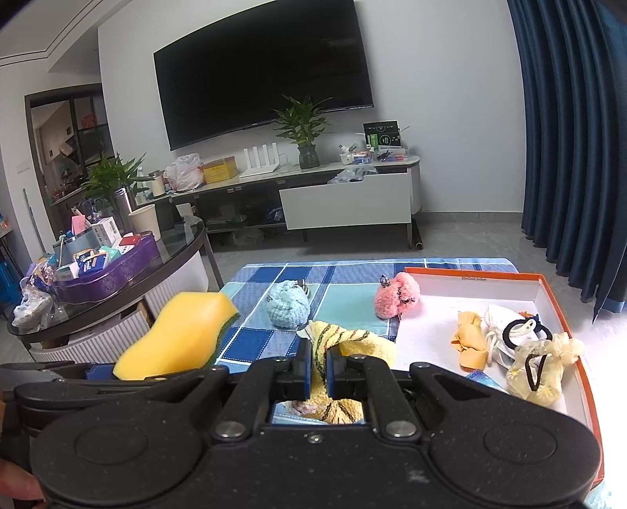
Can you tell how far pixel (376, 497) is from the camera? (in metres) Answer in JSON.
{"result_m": 0.04}

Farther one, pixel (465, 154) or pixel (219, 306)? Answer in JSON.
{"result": "pixel (465, 154)"}

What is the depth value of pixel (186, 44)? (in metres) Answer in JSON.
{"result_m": 1.24}

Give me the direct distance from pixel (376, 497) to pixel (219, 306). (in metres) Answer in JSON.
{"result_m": 0.19}

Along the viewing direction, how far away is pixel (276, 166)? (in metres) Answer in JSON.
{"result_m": 1.52}

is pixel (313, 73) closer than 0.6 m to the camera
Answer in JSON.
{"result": false}

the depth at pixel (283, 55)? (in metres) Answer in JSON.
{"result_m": 1.21}

